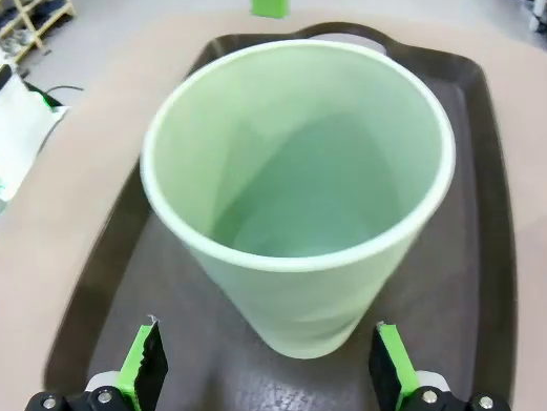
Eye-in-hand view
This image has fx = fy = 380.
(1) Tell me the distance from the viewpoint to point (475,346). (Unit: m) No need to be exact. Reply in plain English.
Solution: Around 0.20 meters.
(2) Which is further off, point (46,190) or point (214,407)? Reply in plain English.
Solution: Looks like point (46,190).
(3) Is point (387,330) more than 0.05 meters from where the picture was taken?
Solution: Yes.
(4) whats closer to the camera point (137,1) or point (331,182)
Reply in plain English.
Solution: Point (331,182) is in front.
